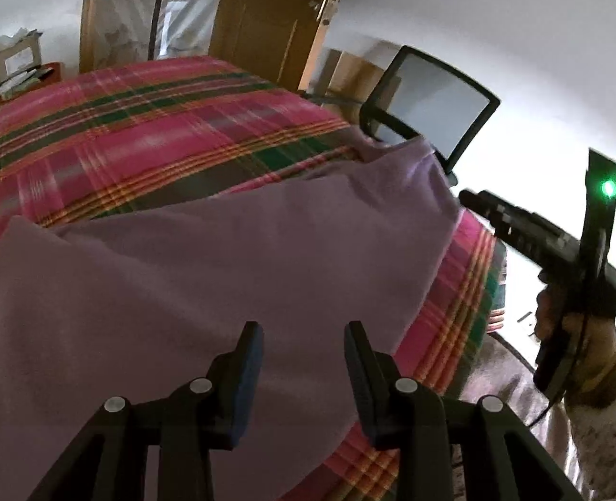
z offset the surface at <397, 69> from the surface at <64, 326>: 78 centimetres.
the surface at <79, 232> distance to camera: 16 centimetres.
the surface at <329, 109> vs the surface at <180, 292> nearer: The surface at <180, 292>.
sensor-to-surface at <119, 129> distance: 28 centimetres.
